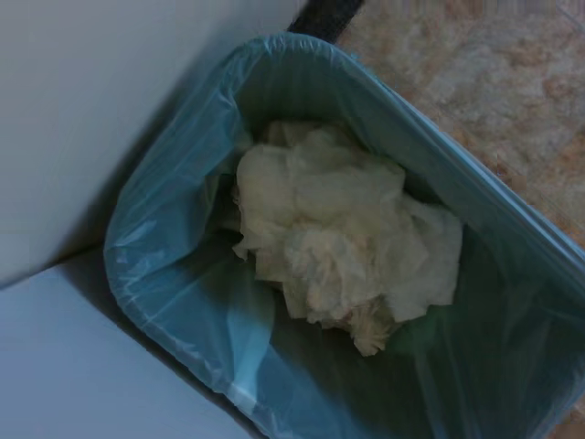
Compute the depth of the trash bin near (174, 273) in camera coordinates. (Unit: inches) It's roughly 19.7 in from the lens.
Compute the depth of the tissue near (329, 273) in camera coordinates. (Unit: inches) It's roughly 23.6 in from the lens.
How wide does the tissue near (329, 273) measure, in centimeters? Roughly 26.7 cm.
